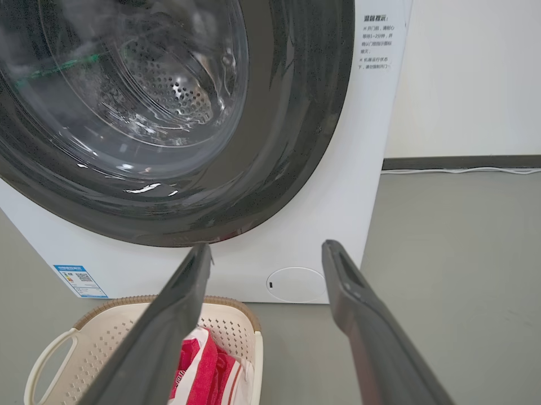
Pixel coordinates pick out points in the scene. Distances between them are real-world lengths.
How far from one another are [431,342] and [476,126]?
668 mm

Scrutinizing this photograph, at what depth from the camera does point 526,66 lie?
28.18 inches

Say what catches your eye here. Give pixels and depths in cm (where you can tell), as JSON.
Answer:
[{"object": "white cable", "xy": [492, 169]}, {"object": "basket", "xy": [99, 337], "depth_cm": 44.7}]

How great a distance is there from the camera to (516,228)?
620mm

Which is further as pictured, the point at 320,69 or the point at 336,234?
the point at 336,234

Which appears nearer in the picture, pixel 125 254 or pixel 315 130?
pixel 315 130

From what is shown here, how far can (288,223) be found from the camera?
42.7 cm

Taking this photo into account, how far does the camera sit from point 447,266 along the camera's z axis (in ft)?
1.864

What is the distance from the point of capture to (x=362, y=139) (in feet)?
1.111

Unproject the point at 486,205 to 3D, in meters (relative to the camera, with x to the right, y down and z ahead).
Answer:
(0.544, 0.008, 0.699)

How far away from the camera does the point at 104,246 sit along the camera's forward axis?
465 mm

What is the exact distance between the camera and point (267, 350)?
48.2 cm

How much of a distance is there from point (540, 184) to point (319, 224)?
70.1 cm

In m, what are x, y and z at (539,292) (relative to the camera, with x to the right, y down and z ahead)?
(0.494, 0.165, 0.489)

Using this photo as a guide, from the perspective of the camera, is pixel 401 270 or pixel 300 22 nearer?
pixel 300 22

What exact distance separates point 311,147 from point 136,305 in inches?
14.57

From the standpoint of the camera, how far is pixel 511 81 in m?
0.740

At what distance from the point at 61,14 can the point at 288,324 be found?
1.867 feet
